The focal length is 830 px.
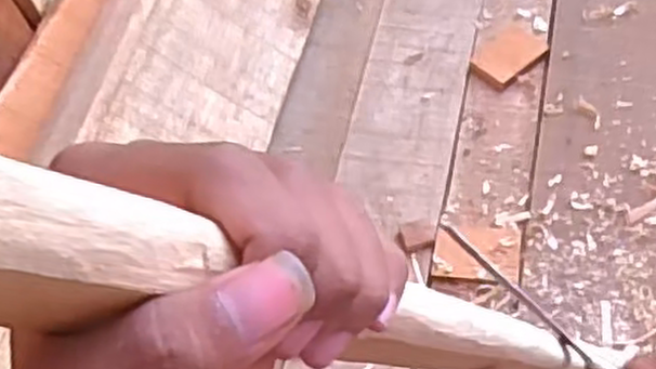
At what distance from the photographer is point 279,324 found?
0.18 m

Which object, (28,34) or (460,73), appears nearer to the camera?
(28,34)

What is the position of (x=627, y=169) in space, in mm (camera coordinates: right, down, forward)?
(228, -13, 615)

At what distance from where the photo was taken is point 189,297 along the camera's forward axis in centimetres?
18.5

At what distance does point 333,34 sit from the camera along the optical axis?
0.74 meters

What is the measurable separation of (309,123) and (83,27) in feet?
0.57

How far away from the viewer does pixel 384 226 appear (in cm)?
62.3

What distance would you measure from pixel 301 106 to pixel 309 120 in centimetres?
1.5

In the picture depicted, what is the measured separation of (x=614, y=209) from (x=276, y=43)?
301mm

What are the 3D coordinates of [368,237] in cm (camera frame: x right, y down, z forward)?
(1.1, 1.5, 23.1)

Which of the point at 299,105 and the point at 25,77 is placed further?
the point at 299,105

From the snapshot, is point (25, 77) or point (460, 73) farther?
point (460, 73)

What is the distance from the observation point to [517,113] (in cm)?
66.8

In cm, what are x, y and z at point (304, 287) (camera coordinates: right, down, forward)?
(-0.5, 2.3, 18.5)

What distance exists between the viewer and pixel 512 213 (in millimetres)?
613

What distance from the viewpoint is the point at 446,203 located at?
24.76 inches

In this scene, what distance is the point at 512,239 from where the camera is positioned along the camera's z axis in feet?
1.97

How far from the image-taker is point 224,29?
675mm

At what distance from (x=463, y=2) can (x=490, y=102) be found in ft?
0.38

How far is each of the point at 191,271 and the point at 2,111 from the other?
1.469 ft
